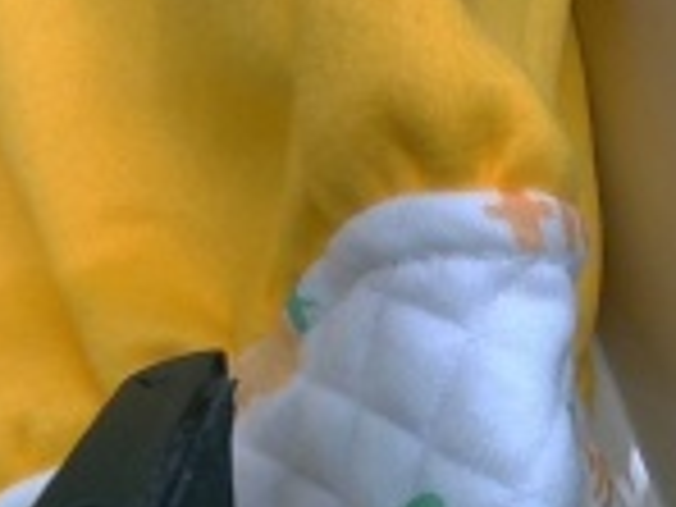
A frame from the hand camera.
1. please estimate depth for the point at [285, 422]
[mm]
It's roughly 103 mm from the lens.
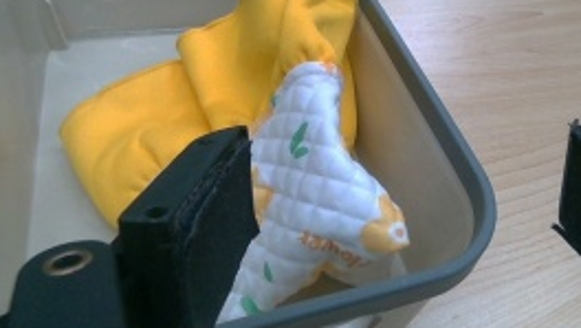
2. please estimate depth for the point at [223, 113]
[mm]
It's roughly 242 mm from the lens.
